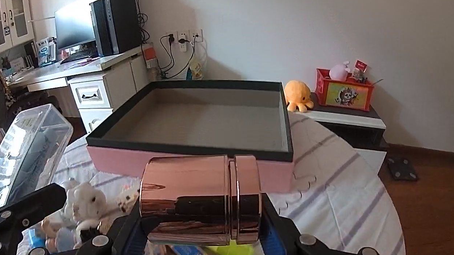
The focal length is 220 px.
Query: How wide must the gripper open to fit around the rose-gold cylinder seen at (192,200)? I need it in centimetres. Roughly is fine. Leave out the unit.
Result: 5
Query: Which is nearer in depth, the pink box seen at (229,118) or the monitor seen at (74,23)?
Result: pink box
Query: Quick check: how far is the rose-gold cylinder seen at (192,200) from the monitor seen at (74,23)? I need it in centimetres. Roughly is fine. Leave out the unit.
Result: 183
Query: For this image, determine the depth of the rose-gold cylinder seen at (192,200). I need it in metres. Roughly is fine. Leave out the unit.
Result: 0.09
